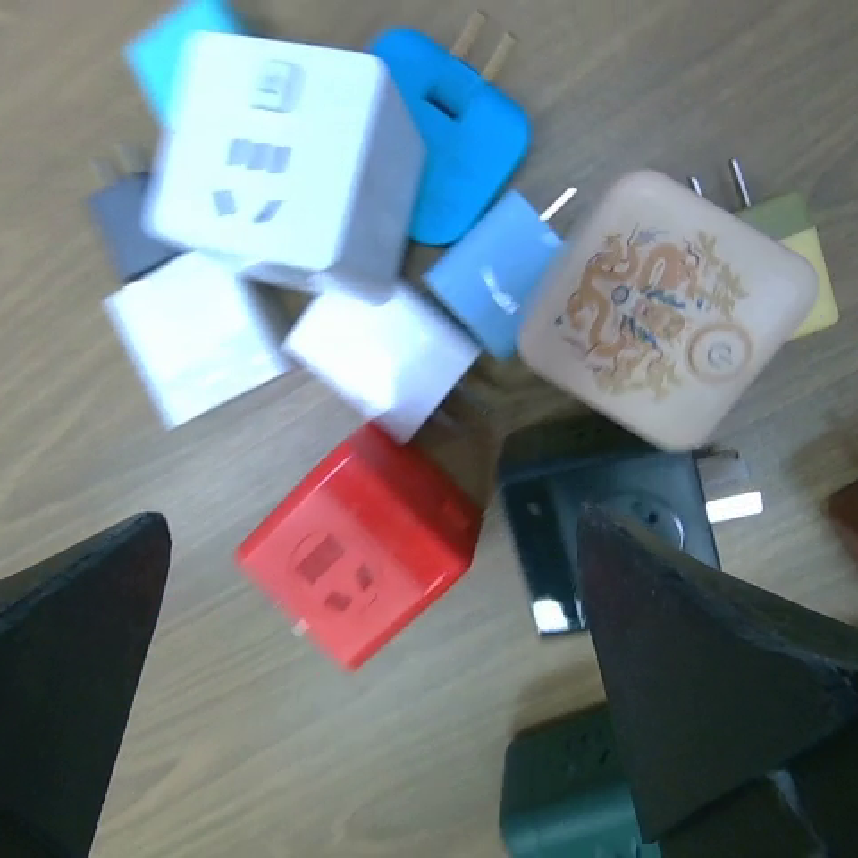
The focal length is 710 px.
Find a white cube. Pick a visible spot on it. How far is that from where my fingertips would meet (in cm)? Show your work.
Where the fingertips would meet: at (370, 526), depth ≈ 14.9 cm
White cube: at (199, 331), depth ≈ 25.1 cm
Ahead = object depth − fingertip depth = 25.1 − 14.9 = 10.2 cm
Right of the fingertips ≈ -6.4 cm
Down from the fingertips ≈ -5.6 cm
Straight-line distance = √(ahead² + right² + down²) = √(10.2² + (-6.4)² + (-5.6)²) = 13.3 cm
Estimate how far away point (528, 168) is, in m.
0.245
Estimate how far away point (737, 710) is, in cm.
8.0
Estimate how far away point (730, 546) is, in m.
0.260
